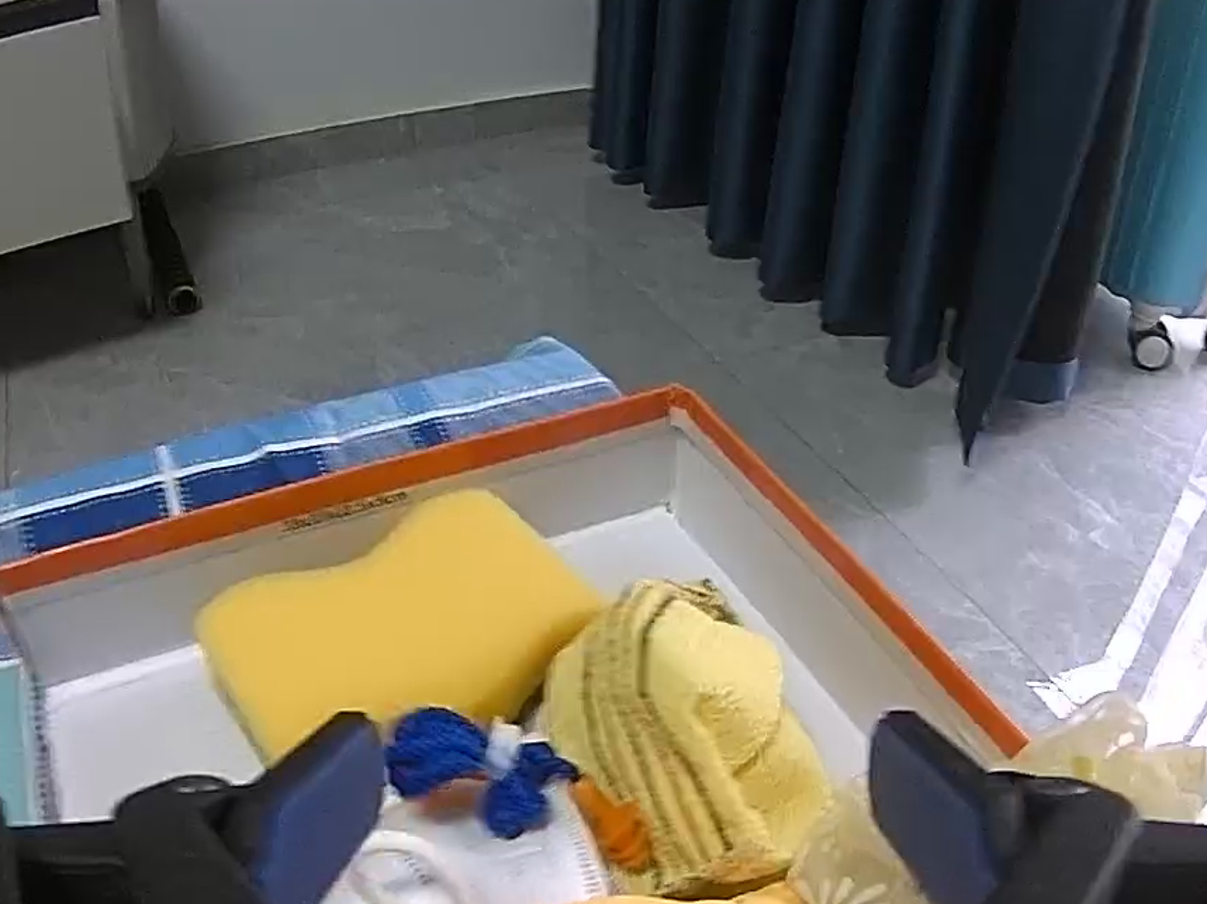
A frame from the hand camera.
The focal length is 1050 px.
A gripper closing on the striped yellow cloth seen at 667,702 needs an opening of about 4.9 cm.
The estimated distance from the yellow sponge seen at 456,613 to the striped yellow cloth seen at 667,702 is 7.5 cm.
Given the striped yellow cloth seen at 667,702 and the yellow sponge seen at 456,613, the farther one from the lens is the yellow sponge.
